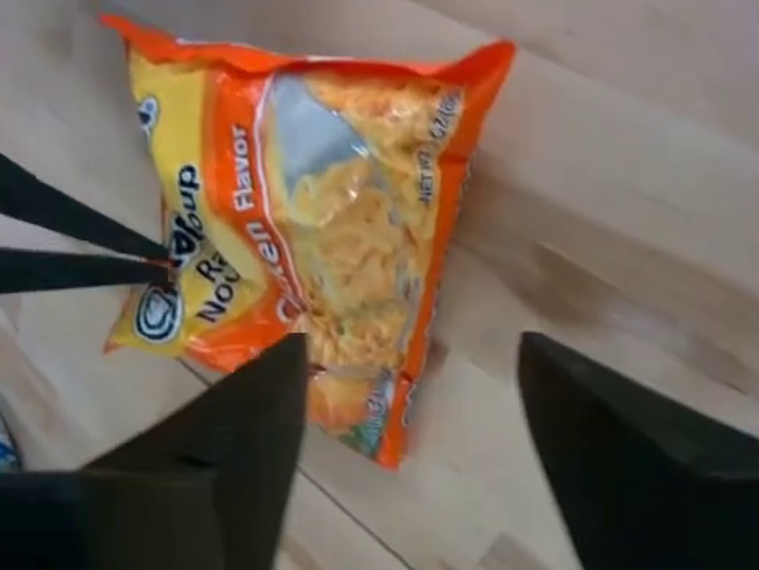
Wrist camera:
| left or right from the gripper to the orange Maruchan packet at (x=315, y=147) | Left |
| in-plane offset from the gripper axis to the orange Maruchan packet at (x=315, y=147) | 2.6 centimeters to the left, 3.8 centimeters up |
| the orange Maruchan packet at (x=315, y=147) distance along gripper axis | 4.4 centimeters |
